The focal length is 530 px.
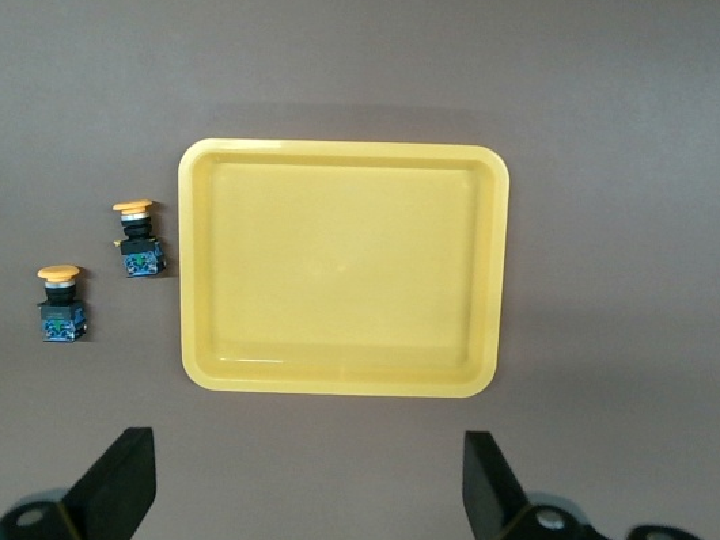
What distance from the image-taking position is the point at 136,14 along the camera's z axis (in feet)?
1.716

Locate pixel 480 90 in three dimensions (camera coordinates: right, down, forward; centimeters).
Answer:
(12.4, -18.6, 54.0)

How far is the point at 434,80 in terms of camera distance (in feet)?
1.763

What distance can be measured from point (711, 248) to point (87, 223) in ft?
2.216

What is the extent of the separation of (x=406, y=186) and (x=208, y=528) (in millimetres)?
459

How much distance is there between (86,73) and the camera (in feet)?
1.748

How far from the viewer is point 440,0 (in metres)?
0.524

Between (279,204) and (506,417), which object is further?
(506,417)

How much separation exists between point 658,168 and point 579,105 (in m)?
0.109

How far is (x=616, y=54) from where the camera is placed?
0.535m

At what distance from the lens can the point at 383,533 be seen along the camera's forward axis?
0.624m

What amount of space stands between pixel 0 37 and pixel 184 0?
196mm

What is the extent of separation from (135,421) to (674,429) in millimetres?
614

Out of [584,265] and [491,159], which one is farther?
[584,265]

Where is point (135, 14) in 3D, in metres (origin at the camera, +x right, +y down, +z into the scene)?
(-0.231, -0.263, 0.523)

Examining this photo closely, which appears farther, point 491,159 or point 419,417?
point 419,417

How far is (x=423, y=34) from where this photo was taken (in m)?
0.529

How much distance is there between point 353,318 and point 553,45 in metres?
0.353

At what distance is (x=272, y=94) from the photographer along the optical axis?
53.9 cm

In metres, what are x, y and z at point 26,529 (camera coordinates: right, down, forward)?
(-0.065, 0.051, 0.102)

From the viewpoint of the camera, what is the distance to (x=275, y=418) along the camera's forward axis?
0.599 metres
